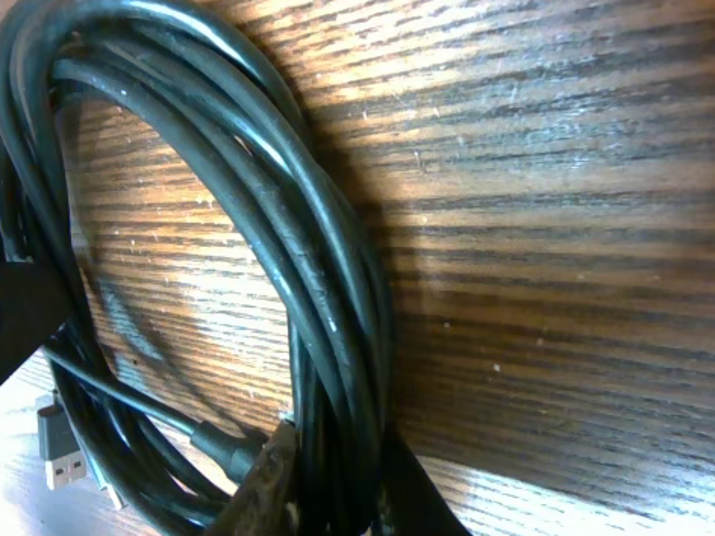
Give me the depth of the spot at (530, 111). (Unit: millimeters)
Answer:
Looks like 62 millimeters.
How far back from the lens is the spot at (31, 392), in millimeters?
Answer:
Approximately 207 millimeters.
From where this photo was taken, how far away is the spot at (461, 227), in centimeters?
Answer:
That's 7.3 centimeters.
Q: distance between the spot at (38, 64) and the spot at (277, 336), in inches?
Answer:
I'd say 2.8 inches.
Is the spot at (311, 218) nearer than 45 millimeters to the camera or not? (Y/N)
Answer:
N
